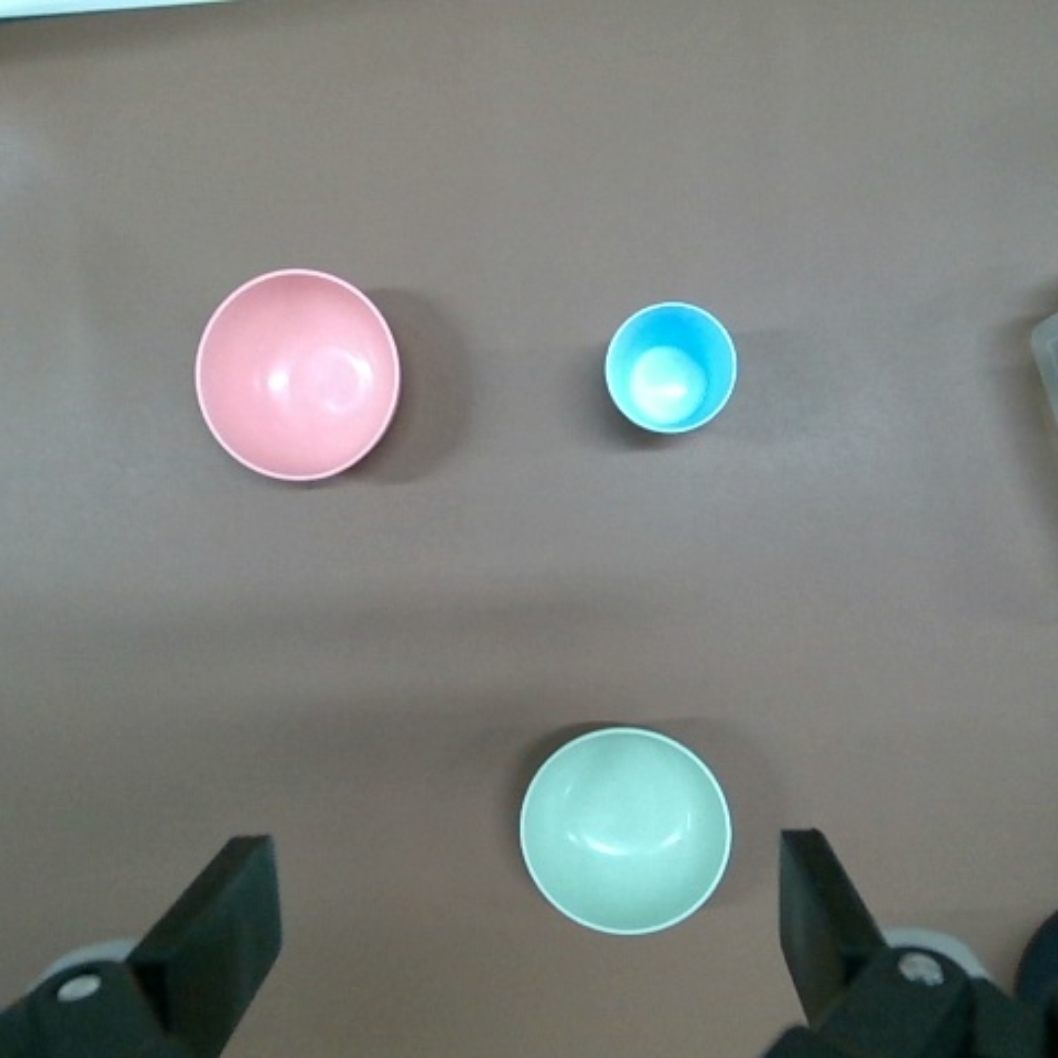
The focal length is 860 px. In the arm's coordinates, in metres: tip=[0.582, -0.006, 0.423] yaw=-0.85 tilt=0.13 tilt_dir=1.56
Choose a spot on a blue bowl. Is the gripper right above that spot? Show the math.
Blue bowl: at (673, 362)
Going straight down, the gripper lands at: (624, 599)
Offset right in the picture ≈ 0.034 m
Offset up in the picture ≈ 0.157 m
Picture right, in the arm's axes = (cos(yaw), sin(yaw)) = (cos(-0.85), sin(-0.85)) = (0.660, -0.751)
Picture up, in the arm's axes = (-sin(yaw), cos(yaw)) = (0.751, 0.660)
Move = offset right × picture right + offset up × picture up = 0.034 × (0.660, -0.751) + 0.157 × (0.751, 0.660) = (0.140, 0.078) m
New position = tip + move = (0.582, -0.006) + (0.140, 0.078) = (0.722, 0.072) m
Distance to move = √(0.140² + 0.078²) = 0.160 m
Lined up (within 0.02 m)? 0.160 ≥ 0.02, so no
